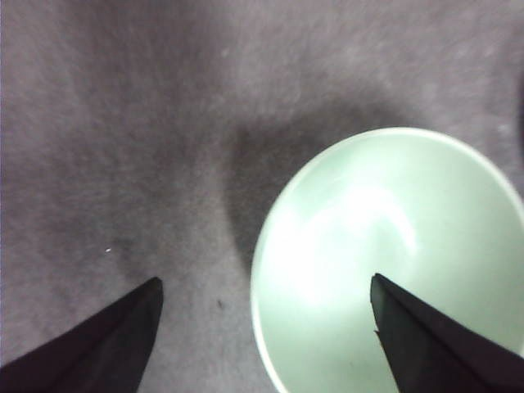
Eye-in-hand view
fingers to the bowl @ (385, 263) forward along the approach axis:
7.7 centimeters
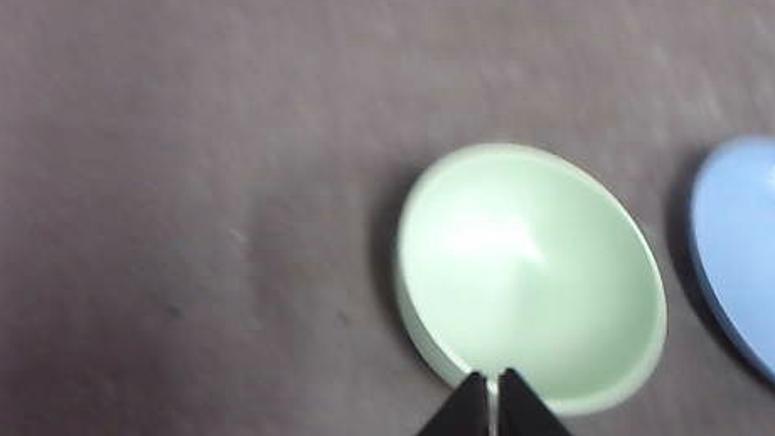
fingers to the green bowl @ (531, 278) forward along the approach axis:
26.2 centimeters
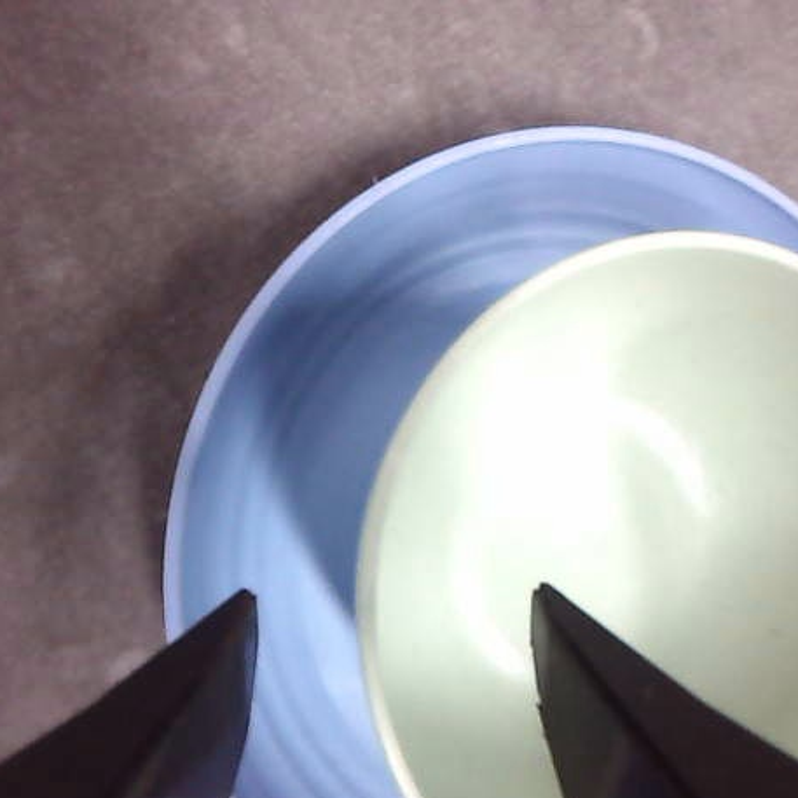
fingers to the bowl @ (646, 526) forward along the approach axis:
8.2 centimeters
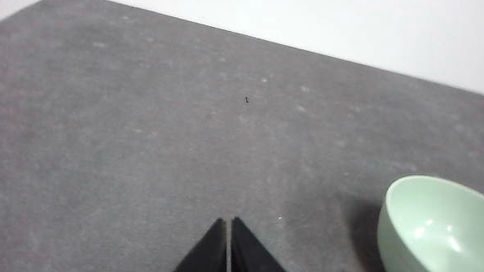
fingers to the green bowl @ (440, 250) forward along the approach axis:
15.2 centimeters
